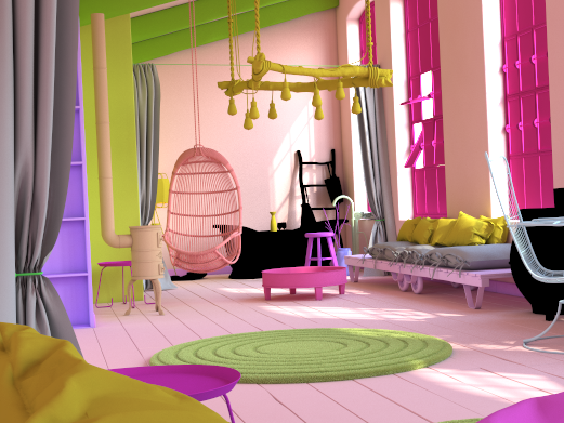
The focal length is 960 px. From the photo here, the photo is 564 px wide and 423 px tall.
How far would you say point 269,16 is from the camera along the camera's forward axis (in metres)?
13.9

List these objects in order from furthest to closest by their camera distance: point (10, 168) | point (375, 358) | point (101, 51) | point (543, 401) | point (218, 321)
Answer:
point (101, 51), point (218, 321), point (375, 358), point (10, 168), point (543, 401)

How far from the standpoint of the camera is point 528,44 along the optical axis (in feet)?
30.0

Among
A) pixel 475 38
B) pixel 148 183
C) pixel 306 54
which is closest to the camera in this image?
pixel 475 38

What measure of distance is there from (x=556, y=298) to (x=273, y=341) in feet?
8.03

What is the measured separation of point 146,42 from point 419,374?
920cm

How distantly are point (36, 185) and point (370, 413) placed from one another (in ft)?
6.08

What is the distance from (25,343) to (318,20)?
1341cm

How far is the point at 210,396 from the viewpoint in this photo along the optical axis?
272cm

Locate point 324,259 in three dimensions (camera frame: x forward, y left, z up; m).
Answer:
(12.05, -0.53, -0.60)

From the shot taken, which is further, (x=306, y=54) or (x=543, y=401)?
(x=306, y=54)

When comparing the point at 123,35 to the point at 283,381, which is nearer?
the point at 283,381

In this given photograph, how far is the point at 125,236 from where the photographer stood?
8.89 meters

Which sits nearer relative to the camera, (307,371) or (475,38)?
(307,371)

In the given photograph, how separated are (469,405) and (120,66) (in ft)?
22.5

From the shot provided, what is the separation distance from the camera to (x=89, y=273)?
8.07 meters

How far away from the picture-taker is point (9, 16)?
3505 mm

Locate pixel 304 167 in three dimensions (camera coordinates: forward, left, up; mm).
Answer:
(14161, -334, 654)

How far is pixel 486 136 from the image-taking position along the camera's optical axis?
9.62 metres

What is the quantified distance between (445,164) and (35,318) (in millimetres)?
7672

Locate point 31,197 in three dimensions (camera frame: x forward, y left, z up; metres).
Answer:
(3.54, 0.93, 0.05)

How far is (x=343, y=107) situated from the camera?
14.1 metres

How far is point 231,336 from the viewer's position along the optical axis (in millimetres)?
6706
